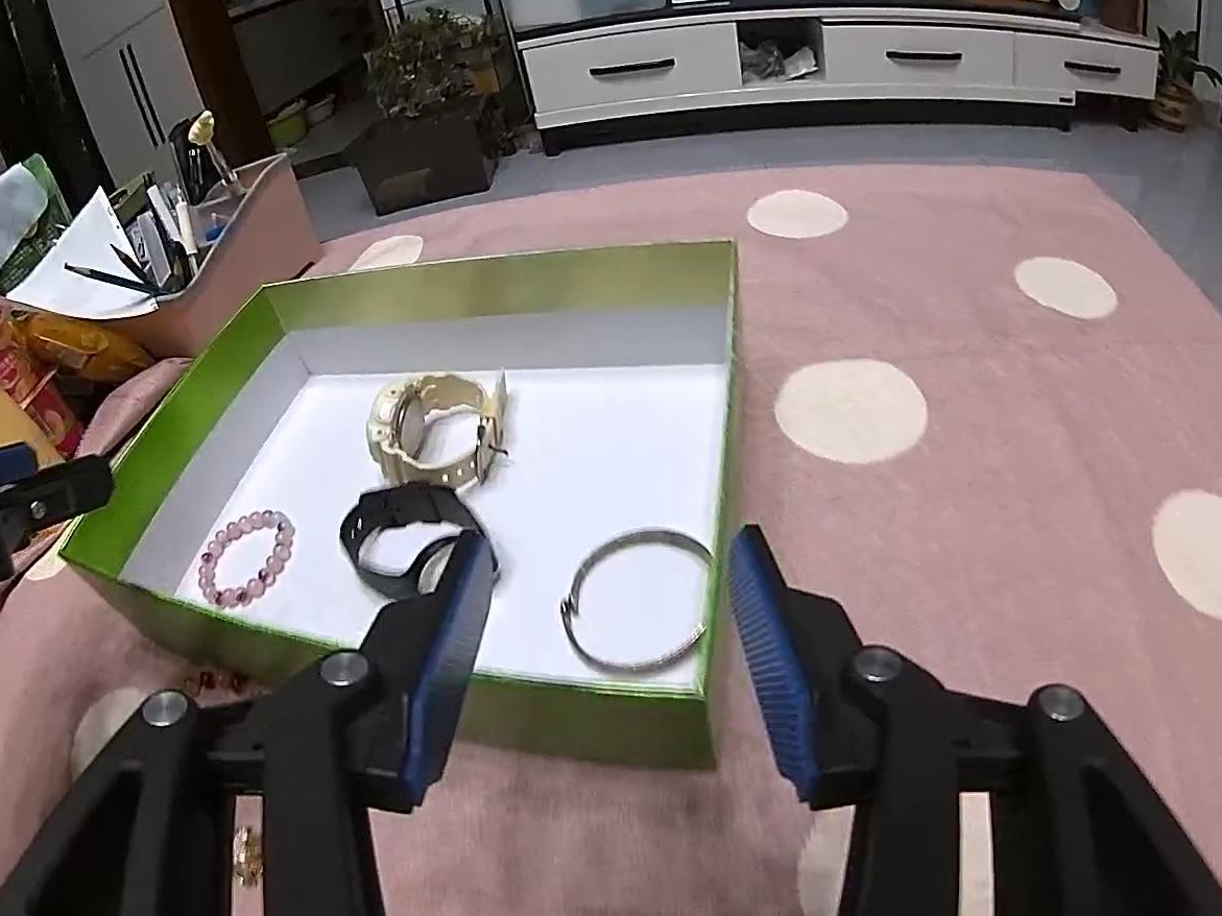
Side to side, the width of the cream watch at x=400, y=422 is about 6.3 cm.
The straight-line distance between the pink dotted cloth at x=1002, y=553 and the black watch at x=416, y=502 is 25.0 cm.
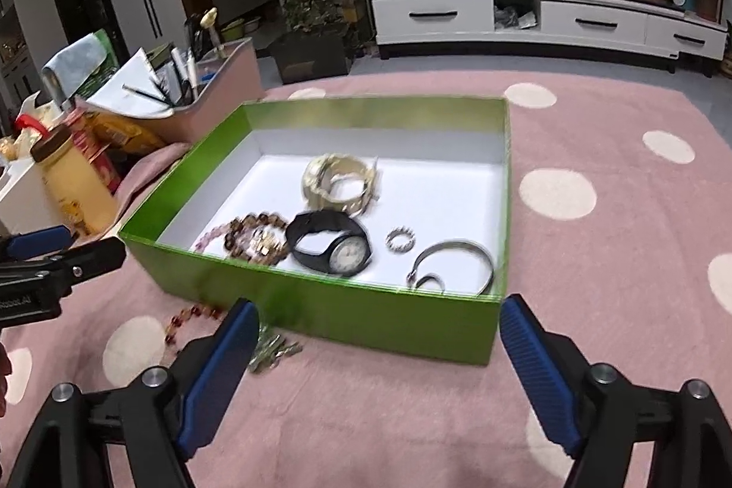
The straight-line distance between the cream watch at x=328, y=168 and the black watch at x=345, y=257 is 10.5 cm.
